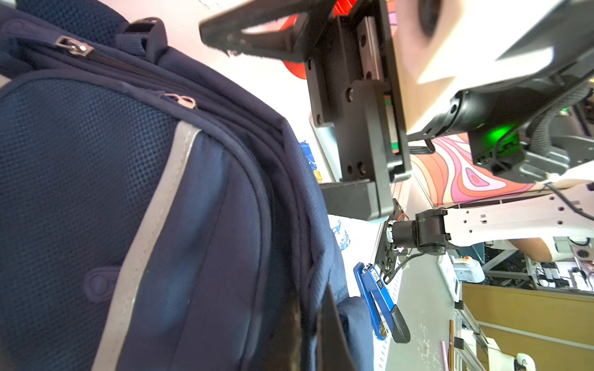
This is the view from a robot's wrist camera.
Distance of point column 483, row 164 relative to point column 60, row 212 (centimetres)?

Best guess: 27cm.

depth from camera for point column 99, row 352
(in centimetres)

Looks like 9cm.

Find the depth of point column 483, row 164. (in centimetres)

Somewhere near 17cm.

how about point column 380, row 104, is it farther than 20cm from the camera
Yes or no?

no

